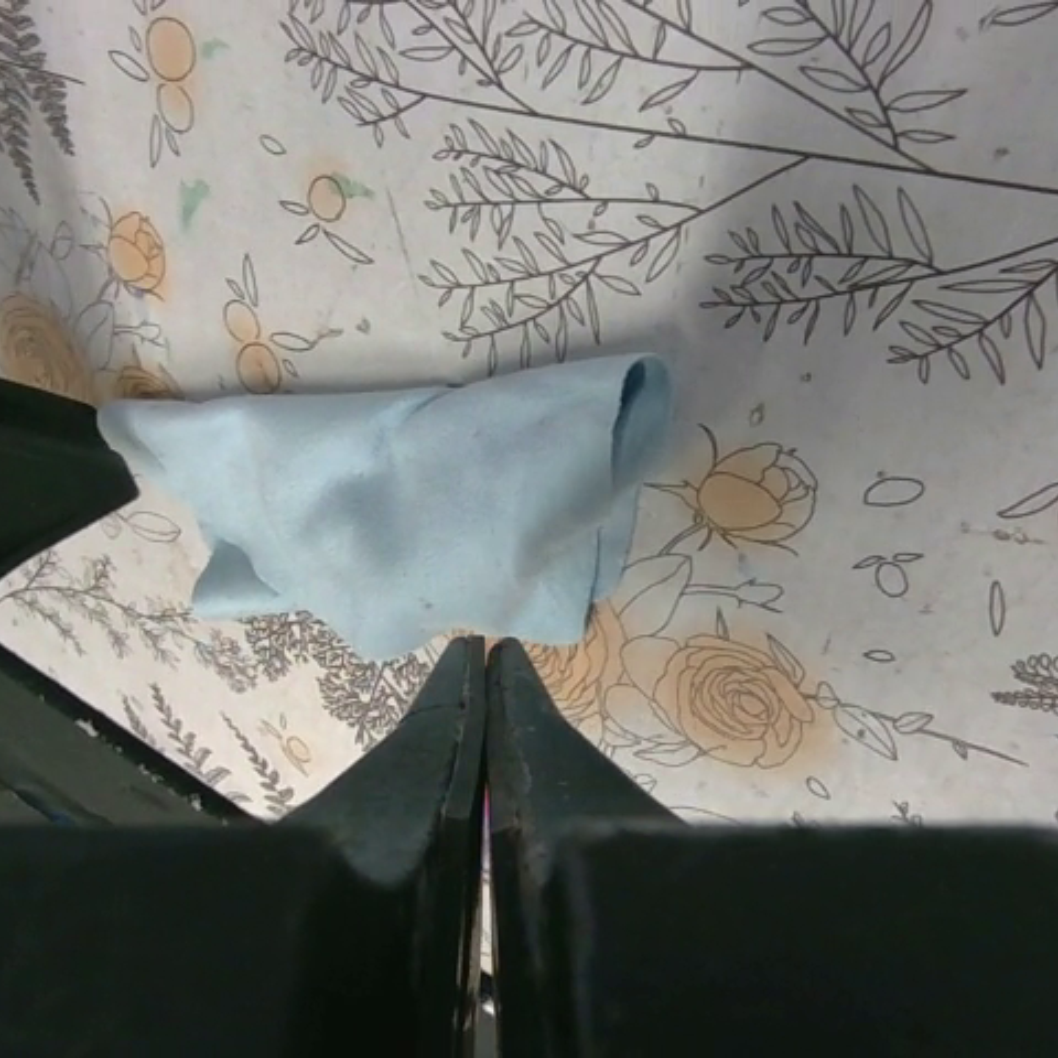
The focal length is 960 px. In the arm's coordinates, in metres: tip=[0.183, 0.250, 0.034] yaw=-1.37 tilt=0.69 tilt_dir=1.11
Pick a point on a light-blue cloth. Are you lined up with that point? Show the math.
Light-blue cloth: pixel (417, 512)
Spot straight below the gripper: (559, 596)
Offset right in the picture ~ -0.026 m
Offset up in the picture ~ 0.011 m
Picture right, in the arm's axes = (cos(yaw), sin(yaw)) = (cos(-1.37), sin(-1.37)) = (0.199, -0.980)
Picture up, in the arm's axes = (-sin(yaw), cos(yaw)) = (0.980, 0.199)
Move = offset right * picture right + offset up * picture up = -0.026 * (0.199, -0.980) + 0.011 * (0.980, 0.199) = (0.006, 0.028) m
New position = tip + move = (0.183, 0.250) + (0.006, 0.028) = (0.189, 0.278) m
Distance to move = sqrt(0.006**2 + 0.028**2) = 0.029 m
Lined up (within 0.02 m)? 0.029 >= 0.02, so no
